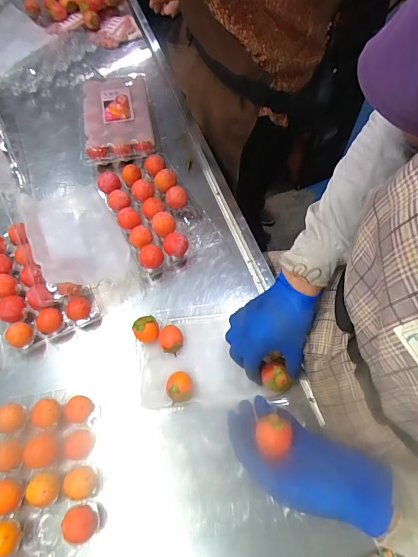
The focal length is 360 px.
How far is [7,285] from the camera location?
1.759ft

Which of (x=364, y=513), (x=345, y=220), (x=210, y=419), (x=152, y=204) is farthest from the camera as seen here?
(x=152, y=204)

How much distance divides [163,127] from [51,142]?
0.223 meters

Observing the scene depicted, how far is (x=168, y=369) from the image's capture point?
1.684ft

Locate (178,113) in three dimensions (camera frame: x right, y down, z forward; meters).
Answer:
(-0.065, -0.354, 0.771)

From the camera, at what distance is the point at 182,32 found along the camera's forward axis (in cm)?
61.3

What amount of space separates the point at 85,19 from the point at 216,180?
1.632ft

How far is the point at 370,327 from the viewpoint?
31.2 centimetres

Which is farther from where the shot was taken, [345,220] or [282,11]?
[282,11]

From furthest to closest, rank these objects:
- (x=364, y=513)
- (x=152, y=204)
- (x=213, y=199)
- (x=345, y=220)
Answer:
(x=213, y=199), (x=152, y=204), (x=345, y=220), (x=364, y=513)

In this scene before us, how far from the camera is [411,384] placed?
0.246 metres

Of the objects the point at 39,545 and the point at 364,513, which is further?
the point at 39,545

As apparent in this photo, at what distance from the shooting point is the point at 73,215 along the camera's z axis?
60.5cm

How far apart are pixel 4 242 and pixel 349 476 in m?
0.560

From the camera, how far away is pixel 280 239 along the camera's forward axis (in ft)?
4.404

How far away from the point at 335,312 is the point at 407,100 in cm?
22.5

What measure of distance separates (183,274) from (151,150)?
249 mm

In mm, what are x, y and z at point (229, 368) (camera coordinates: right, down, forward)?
(30, 130, 518)

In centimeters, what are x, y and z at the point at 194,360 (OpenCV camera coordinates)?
(-2.1, 11.8, 51.9)

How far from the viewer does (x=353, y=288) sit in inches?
12.29

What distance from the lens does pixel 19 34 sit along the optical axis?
79.6 centimetres

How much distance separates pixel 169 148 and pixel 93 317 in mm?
354

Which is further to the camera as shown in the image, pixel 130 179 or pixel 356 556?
pixel 130 179
